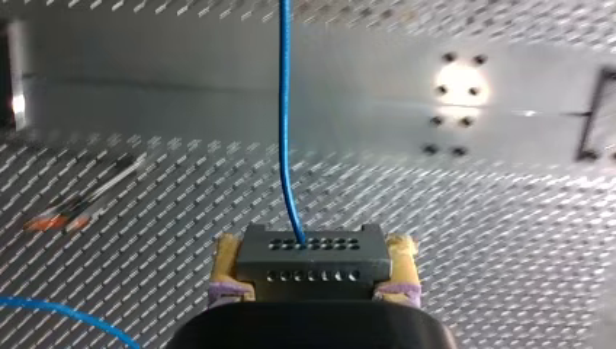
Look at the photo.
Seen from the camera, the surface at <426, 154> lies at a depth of 46 centimeters.
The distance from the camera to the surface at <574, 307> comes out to 53 centimeters.
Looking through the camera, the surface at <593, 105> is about 45 centimeters away.
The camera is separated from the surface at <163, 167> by 46 centimeters.
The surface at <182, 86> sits 43 centimeters from the camera.
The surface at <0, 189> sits 46 centimeters from the camera.
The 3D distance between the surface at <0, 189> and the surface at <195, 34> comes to 26 centimeters.
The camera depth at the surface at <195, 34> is 42 centimeters.
